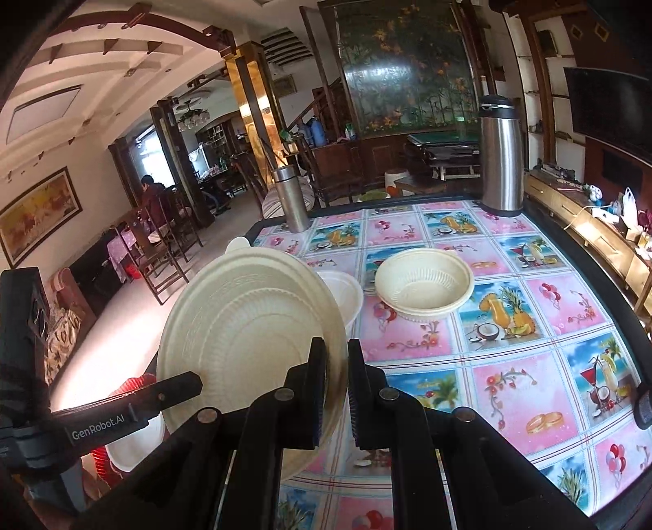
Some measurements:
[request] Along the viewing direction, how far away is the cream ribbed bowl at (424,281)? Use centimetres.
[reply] 39.8 cm.
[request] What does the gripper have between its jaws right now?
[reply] A cream plate or shallow dish
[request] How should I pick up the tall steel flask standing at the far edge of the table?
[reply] Keep it upright and grip it firmly around the body, since it may hold hot liquid.
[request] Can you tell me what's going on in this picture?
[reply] A black gripper holds a cream dish over a table with a colourful fruit-and-balloon patterned cover, in a spacious room with wooden chairs, framed art and a person sitting in the background.
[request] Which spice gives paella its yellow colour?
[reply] Saffron
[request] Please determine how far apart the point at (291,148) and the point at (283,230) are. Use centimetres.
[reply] 276.0 cm.
